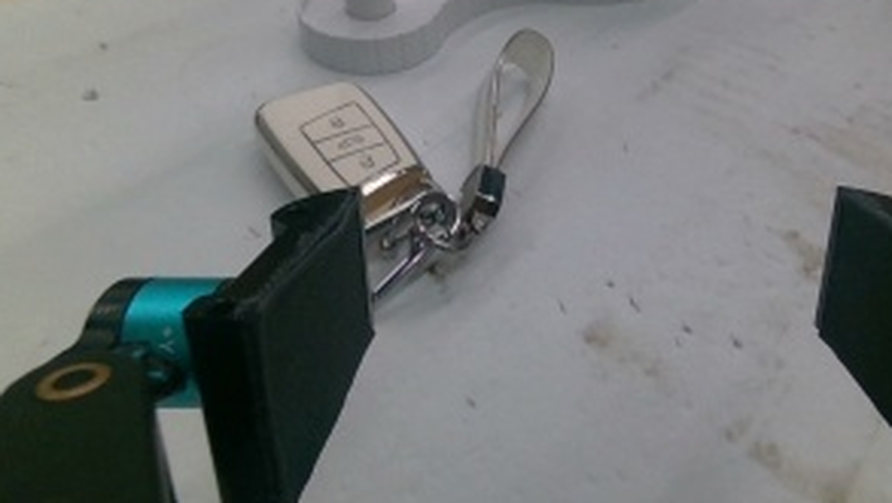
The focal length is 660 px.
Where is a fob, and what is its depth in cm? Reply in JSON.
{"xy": [336, 144], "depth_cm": 20.6}
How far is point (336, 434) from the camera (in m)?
0.159
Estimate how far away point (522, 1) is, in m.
0.302
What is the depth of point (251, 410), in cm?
7.1
